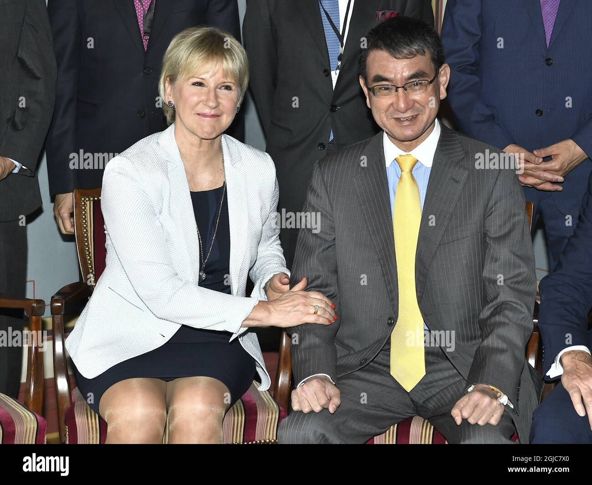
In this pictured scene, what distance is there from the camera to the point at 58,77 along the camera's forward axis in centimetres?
337

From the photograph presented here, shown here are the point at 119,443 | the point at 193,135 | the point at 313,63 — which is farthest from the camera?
the point at 313,63

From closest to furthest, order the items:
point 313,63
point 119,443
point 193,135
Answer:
point 119,443 < point 193,135 < point 313,63

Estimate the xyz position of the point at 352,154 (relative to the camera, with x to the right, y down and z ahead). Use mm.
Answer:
(211, -329, 2734)

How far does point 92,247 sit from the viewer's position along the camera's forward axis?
313 cm

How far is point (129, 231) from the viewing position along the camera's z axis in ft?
8.48

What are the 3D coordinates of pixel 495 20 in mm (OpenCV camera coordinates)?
(866, -966, 3195)

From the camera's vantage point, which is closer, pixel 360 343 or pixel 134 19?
pixel 360 343

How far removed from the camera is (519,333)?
2.42m

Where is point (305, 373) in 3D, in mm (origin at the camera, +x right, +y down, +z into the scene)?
(33, 441, 2480)

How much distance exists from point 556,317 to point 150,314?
143 centimetres

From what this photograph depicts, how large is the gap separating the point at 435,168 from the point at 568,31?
1.05 m

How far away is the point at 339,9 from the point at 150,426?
2045 millimetres

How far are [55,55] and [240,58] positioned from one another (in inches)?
42.1

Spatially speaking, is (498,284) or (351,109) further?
(351,109)

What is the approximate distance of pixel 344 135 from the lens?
3398 mm

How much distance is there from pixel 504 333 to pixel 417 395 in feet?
1.23

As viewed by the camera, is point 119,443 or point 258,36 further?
point 258,36

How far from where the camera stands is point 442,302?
2.55 meters

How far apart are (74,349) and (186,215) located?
63cm

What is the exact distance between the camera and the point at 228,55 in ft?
9.00

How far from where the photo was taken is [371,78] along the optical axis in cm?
265
